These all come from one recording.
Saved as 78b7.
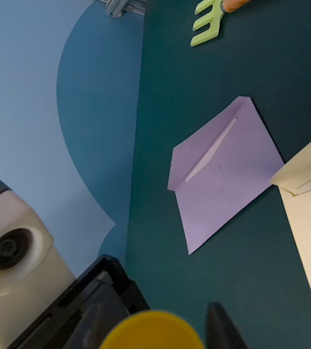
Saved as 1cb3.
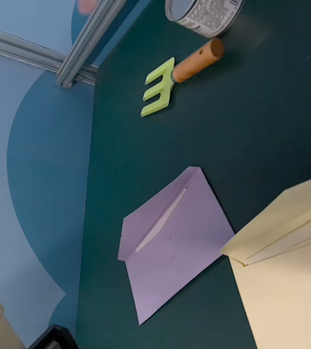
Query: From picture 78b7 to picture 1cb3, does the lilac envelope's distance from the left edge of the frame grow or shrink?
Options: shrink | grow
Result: shrink
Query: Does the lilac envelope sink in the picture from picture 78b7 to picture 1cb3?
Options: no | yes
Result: yes
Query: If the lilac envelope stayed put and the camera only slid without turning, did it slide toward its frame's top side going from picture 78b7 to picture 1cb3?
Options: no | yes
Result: yes
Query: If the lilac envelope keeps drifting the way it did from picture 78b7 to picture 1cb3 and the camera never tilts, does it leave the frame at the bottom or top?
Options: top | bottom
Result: bottom
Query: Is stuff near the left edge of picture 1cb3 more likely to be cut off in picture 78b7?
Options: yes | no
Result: no
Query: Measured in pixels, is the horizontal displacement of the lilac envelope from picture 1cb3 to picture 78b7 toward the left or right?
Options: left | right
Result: right
